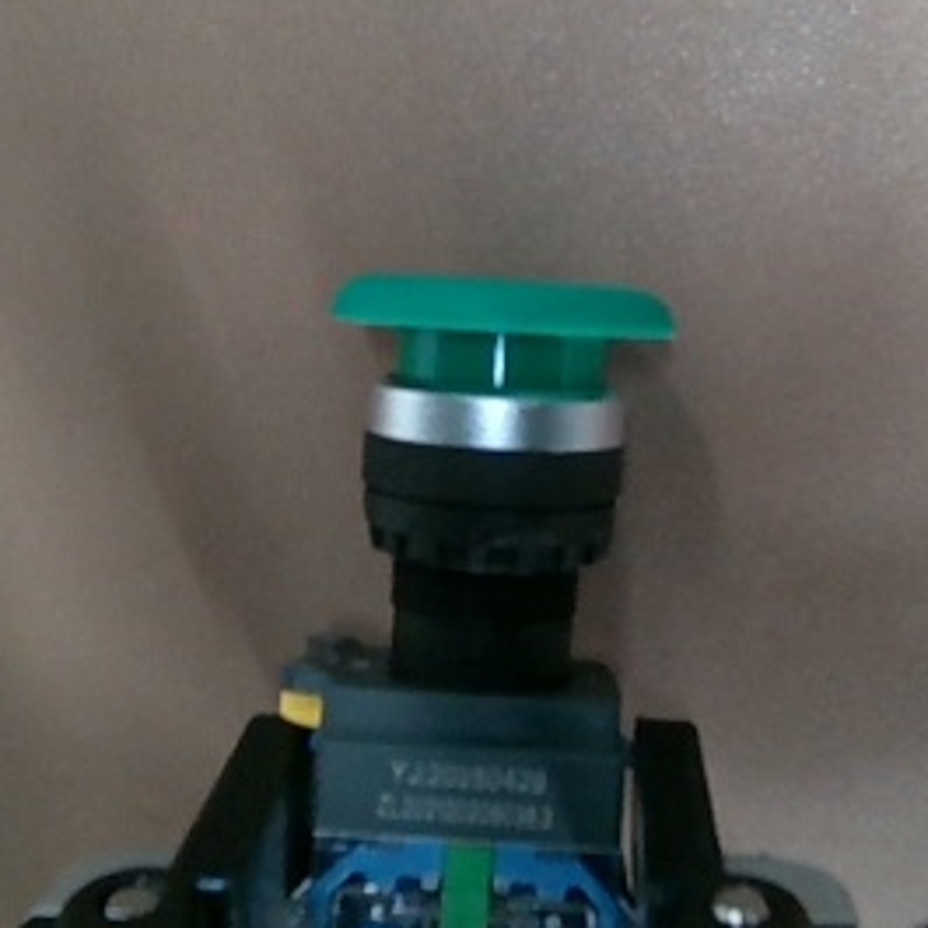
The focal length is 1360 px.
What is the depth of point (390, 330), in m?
0.172
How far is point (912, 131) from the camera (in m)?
0.164
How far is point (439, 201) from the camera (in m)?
0.170
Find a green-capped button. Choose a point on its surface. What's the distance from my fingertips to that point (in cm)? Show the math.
Where the fingertips would meet: pixel (479, 803), depth ≈ 16.4 cm
Green-capped button: pixel (471, 330), depth ≈ 14.4 cm
Ahead = object depth − fingertip depth = 14.4 − 16.4 = -2.0 cm
Right of the fingertips ≈ 0.0 cm
Down from the fingertips ≈ -5.8 cm
Distance = √(ahead² + right² + down²) = √((-2.0)² + 0.0² + (-5.8)²) = 6.1 cm
